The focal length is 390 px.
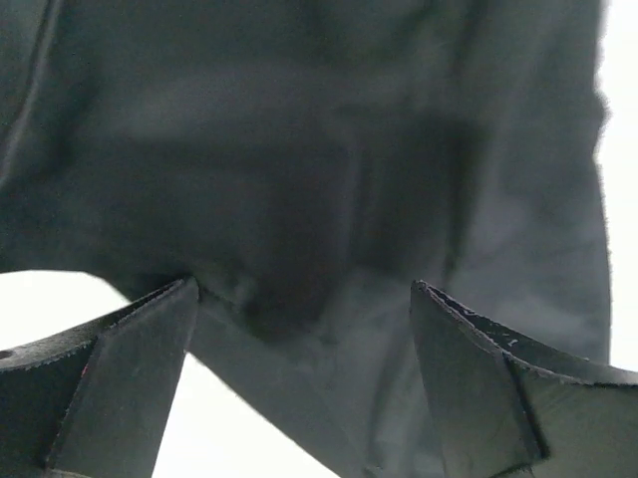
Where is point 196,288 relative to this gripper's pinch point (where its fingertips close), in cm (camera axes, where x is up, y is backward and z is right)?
(0.0, 0.1, -4.0)

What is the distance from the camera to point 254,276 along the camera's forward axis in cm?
15.0

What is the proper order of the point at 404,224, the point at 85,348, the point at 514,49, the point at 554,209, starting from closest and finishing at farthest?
the point at 85,348 < the point at 514,49 < the point at 404,224 < the point at 554,209

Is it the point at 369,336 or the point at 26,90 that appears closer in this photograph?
the point at 26,90

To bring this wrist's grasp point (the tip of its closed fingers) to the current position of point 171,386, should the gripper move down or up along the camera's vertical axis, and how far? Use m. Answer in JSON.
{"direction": "down", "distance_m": 0.030}

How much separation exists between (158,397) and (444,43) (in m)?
0.143

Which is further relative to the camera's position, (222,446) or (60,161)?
(222,446)

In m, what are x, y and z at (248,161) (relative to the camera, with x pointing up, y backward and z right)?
(0.026, -0.129, -0.023)

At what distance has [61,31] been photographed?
0.316 feet

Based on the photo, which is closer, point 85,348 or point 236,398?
point 85,348

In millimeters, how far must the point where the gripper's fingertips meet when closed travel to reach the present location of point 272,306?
18

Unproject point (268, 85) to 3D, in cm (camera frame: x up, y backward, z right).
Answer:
(4.8, -11.9, -1.5)

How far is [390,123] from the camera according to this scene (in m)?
0.140

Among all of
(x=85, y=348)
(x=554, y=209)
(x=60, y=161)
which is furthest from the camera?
(x=554, y=209)

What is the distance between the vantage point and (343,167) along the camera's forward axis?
141 millimetres

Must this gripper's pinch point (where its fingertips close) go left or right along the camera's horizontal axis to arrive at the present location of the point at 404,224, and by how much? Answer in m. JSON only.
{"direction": "right", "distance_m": 0.042}

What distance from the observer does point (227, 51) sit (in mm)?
110

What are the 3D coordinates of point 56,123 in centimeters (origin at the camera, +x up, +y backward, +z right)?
(3.3, -10.8, -7.3)

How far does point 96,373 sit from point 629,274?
0.283 metres

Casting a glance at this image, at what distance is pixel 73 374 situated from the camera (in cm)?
7.6

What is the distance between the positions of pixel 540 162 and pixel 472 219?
38 mm

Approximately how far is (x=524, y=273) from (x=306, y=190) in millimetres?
134

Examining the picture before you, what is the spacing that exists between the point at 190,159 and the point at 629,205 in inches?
8.42

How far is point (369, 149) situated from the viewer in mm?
142

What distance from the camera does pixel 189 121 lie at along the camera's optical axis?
0.117 meters

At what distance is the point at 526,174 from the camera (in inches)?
6.66

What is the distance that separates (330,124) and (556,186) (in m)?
0.116
